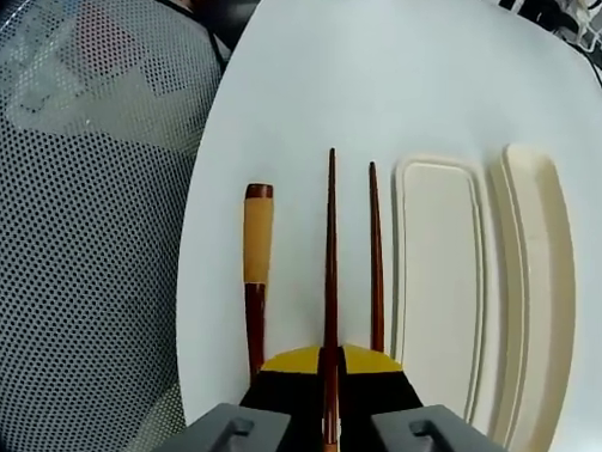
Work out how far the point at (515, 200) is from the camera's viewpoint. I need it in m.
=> approximately 0.109 meters
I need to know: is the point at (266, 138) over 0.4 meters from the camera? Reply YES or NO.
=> NO
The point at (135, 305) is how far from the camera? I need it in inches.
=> approximately 5.4 inches
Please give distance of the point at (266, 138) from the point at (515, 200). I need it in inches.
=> approximately 6.3 inches
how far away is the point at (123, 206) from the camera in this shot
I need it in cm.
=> approximately 13.2 centimeters
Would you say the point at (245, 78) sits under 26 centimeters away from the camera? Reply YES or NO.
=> YES
